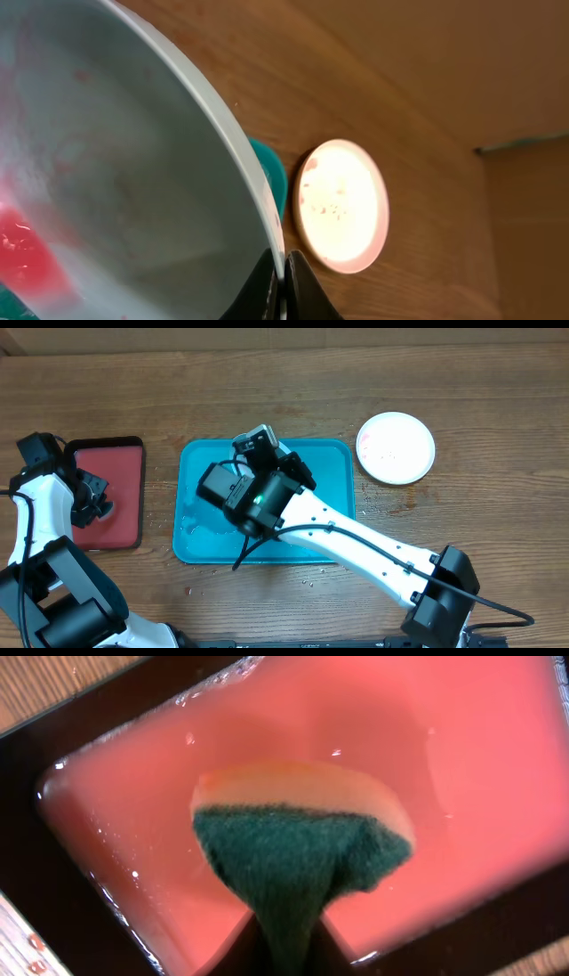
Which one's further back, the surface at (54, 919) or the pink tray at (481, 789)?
the pink tray at (481, 789)
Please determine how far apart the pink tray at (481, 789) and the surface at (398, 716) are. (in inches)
2.4 inches
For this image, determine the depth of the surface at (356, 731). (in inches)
5.6 inches
